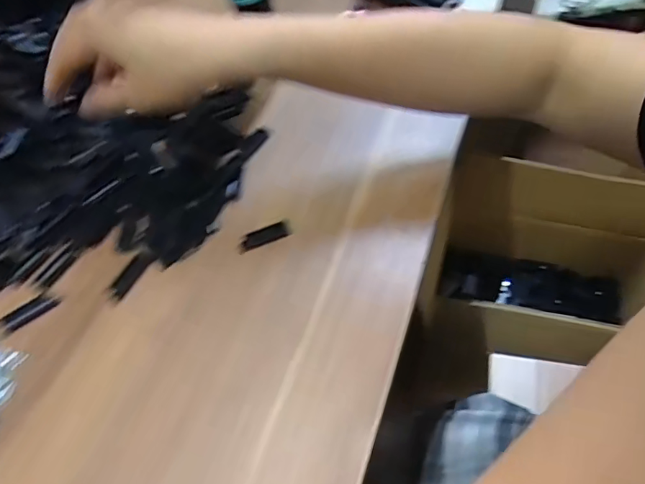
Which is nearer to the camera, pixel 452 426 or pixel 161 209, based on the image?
pixel 161 209

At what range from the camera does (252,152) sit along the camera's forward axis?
38.9 cm

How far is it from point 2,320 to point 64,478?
11.0 centimetres

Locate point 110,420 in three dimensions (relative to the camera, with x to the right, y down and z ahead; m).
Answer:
(-0.124, 0.106, 0.307)

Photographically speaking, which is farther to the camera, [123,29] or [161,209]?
[161,209]

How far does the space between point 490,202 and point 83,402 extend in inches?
27.55

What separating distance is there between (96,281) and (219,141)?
0.461 feet

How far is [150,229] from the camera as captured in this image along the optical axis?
359 millimetres

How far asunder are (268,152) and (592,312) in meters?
0.751

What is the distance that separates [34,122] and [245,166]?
17.0cm

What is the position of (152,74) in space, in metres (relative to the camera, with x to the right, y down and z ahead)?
(-0.093, -0.093, 0.279)

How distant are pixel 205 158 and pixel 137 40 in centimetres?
12.8

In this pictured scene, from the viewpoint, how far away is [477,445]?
0.426m

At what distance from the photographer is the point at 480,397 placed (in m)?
0.567

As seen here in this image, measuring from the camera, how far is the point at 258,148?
39.0 centimetres

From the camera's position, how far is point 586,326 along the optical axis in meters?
0.570

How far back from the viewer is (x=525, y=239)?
0.865 m

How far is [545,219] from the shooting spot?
801 millimetres

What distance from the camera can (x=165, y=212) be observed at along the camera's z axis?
14.35 inches

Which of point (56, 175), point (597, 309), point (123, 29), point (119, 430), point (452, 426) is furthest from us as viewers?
point (597, 309)

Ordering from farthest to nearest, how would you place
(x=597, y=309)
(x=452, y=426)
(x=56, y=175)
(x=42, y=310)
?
1. (x=597, y=309)
2. (x=452, y=426)
3. (x=56, y=175)
4. (x=42, y=310)

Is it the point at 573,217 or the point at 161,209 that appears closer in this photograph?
the point at 161,209

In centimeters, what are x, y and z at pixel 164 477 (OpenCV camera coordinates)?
(-8.9, 13.5, 29.4)
